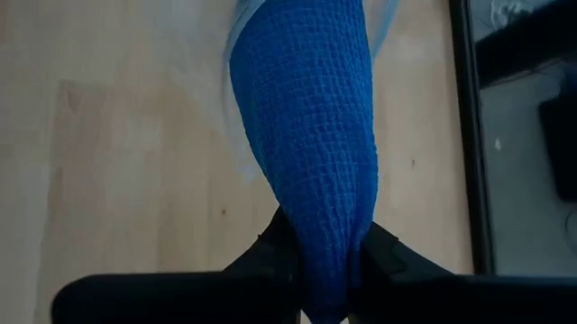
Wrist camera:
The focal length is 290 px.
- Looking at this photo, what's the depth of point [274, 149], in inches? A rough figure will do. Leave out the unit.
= 3
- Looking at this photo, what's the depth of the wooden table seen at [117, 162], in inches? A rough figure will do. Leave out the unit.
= 10
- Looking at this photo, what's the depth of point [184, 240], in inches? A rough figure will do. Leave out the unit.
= 11
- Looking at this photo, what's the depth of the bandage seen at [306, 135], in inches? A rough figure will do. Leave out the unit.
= 3
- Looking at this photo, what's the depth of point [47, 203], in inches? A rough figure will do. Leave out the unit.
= 9
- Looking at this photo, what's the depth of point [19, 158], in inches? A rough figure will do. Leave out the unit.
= 9
